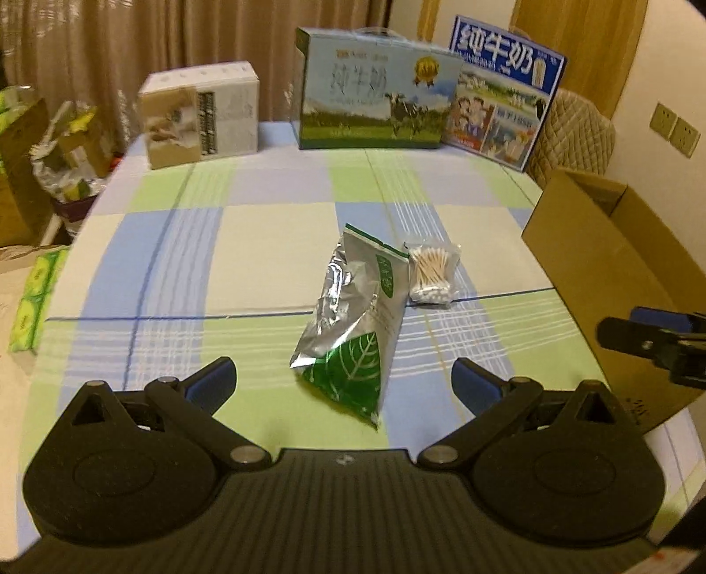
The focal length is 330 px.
For my depth test, please say which of the point at (213, 332) and the cotton swab packet located at (429, 276) is the farther object.

the cotton swab packet located at (429, 276)

Tell which is farther away: the foil pouch located at (354, 326) or the tabletop located at (177, 264).

the tabletop

How far off is the point at (362, 325) from whoever took this picture (centimetres)?

roughly 26.1 centimetres

How far back from the lens is the point at (576, 313) (centimetres)?

roughly 34.3 centimetres

Find the depth of the point at (321, 194). Report lengths in centimetres.

roughly 44.4 centimetres

What is the distance between the camera and the point at (443, 214) (centimetres)?

roughly 45.3 centimetres

